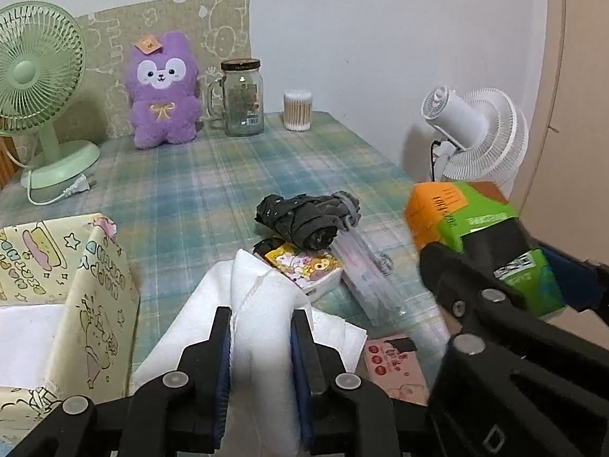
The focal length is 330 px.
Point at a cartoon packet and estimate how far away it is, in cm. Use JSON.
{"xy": [302, 268], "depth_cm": 28.6}
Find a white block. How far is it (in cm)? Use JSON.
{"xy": [14, 340], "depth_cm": 23.2}
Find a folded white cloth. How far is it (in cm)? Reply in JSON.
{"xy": [262, 314], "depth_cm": 10.8}
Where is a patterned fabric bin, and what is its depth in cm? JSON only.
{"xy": [3, 308], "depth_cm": 25.2}
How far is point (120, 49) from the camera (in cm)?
54.2
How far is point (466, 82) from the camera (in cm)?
75.8
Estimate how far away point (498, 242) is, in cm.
10.3
